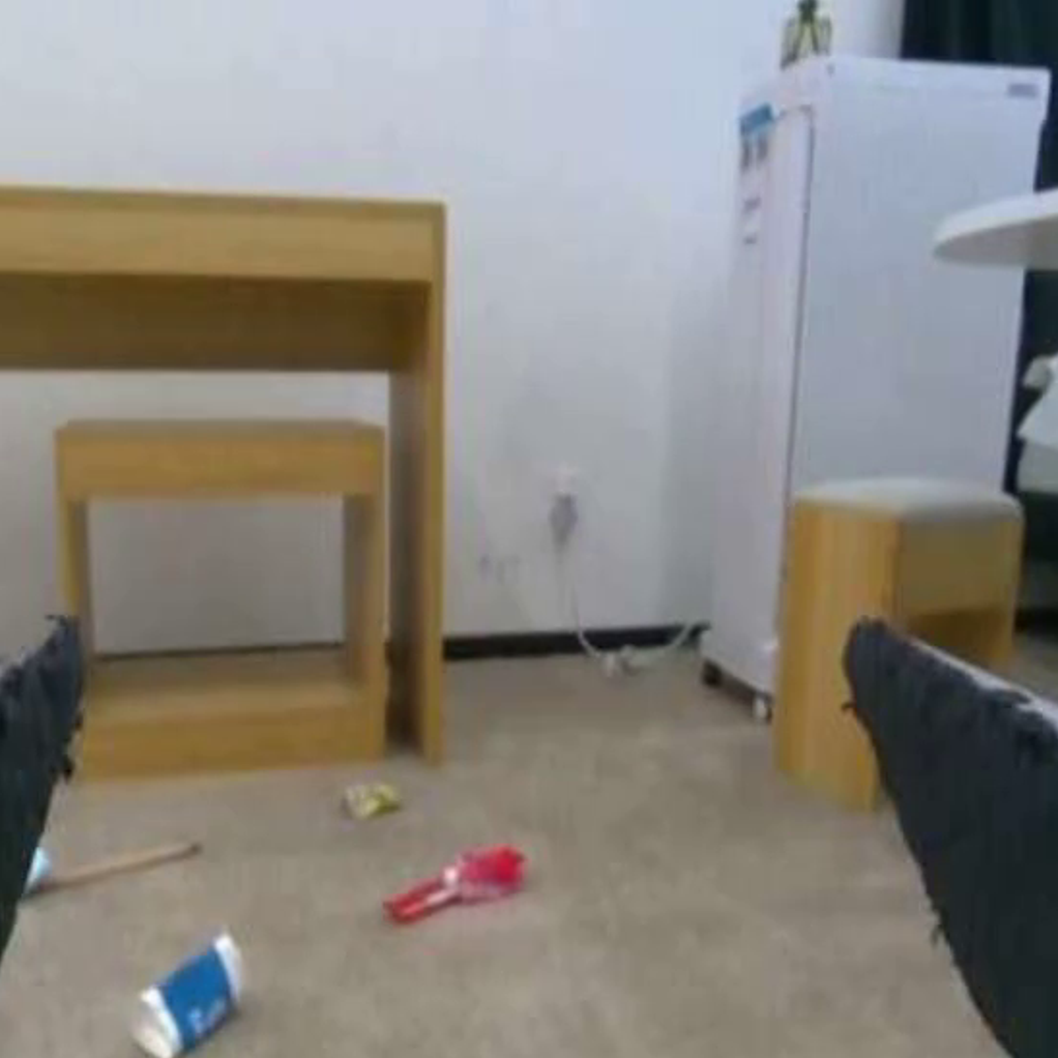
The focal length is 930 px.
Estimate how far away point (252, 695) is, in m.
1.832
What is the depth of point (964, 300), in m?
1.955
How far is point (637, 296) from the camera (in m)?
2.436
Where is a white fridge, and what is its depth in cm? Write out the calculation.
Pixel: (867, 354)
Endpoints: (721, 372), (1009, 406)
Span in pixels = √((1009 − 721)² + (406 − 372)²) = 290 px
True span ≈ 61.5 cm
Depth = focal length × true span / span in pixels = 930 × 61.5 / 290 = 197.2 cm
